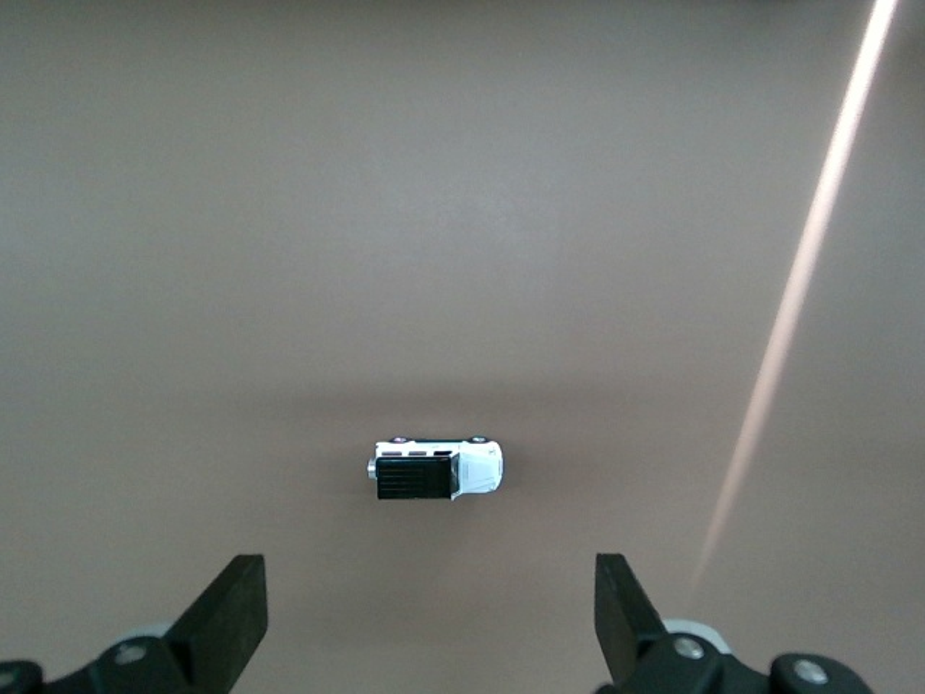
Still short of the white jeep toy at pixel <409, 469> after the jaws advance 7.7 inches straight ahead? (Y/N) Y.
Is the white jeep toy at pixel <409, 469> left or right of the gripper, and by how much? Left 0.044 metres.
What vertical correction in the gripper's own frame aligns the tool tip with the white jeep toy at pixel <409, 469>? Down 0.079 metres.
